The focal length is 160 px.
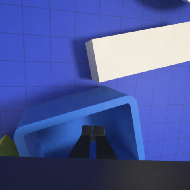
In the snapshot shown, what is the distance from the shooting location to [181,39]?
0.630 feet

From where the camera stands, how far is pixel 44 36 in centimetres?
17.4

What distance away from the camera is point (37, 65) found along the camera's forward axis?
0.18m

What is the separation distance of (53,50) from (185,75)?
0.20 metres

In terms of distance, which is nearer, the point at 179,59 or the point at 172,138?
the point at 179,59

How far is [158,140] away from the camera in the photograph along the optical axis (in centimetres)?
25.1

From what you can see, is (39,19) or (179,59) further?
(179,59)

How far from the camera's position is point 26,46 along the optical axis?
0.559ft

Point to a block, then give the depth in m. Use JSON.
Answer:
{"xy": [140, 51], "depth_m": 0.180}

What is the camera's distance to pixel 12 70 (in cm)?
17.1

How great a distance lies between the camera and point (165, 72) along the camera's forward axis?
230 millimetres

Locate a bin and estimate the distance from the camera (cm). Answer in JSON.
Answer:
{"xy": [69, 132], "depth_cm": 20.2}

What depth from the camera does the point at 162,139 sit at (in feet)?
0.83

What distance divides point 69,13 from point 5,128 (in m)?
0.15

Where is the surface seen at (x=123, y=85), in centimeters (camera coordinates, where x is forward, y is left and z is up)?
(21.5, -3.9, 1.3)

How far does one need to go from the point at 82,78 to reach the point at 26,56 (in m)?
0.07

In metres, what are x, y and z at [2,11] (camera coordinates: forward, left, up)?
(0.157, 0.096, 0.088)

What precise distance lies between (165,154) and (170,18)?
208 mm
